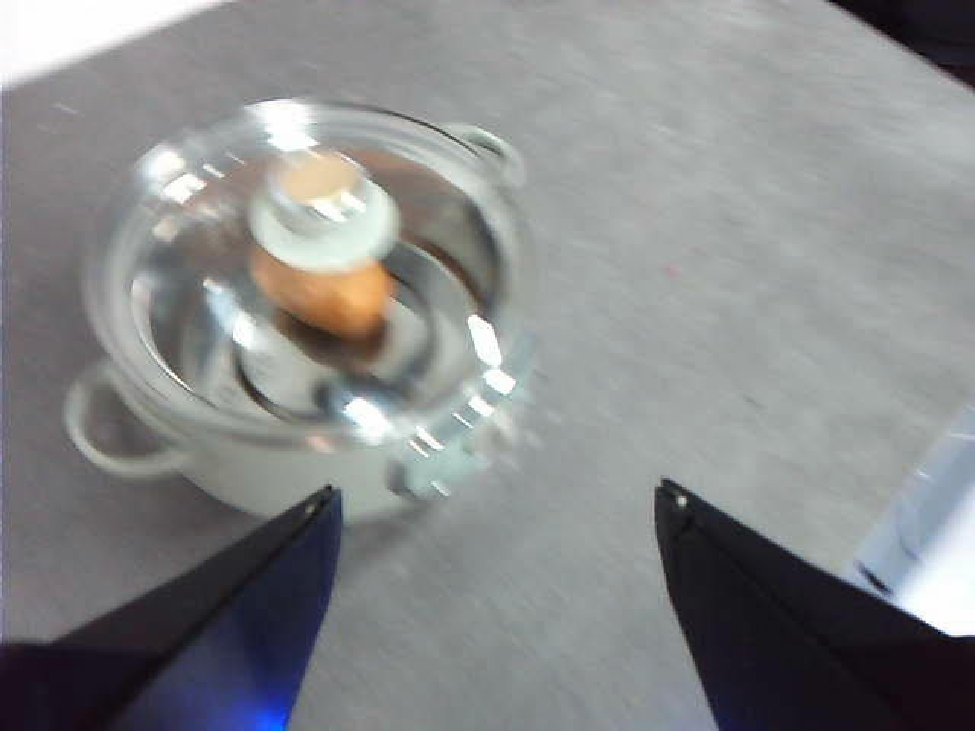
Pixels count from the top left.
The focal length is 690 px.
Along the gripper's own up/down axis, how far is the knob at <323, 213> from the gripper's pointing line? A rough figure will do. Offset is 22 millimeters up.
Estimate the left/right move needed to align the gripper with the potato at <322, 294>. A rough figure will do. Something like 109 millimeters left.
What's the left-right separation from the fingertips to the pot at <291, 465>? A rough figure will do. My estimate is 109 millimeters left.
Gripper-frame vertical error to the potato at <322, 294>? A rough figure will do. Move 36 millimeters down.
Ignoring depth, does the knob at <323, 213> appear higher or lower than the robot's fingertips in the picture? The knob at <323, 213> is higher in the picture.
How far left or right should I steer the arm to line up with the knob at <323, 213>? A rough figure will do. About 88 millimeters left, I think.
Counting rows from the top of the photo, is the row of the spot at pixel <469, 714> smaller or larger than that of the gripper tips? The row number is larger for the spot at pixel <469, 714>.
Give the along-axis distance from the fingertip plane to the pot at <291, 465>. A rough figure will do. 209 millimeters or so.
